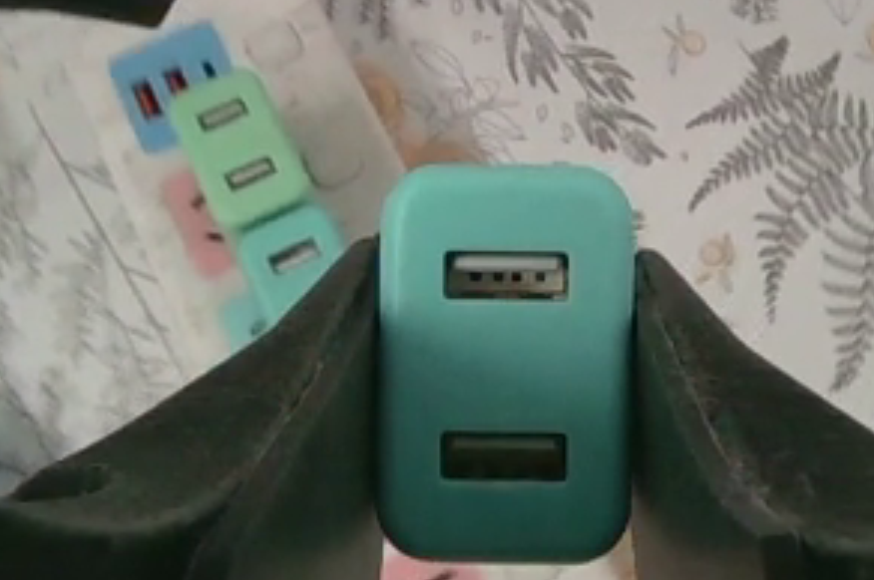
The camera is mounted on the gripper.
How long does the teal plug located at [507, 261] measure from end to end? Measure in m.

0.039 m

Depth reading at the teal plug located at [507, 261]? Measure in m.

0.120 m

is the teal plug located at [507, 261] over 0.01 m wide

yes

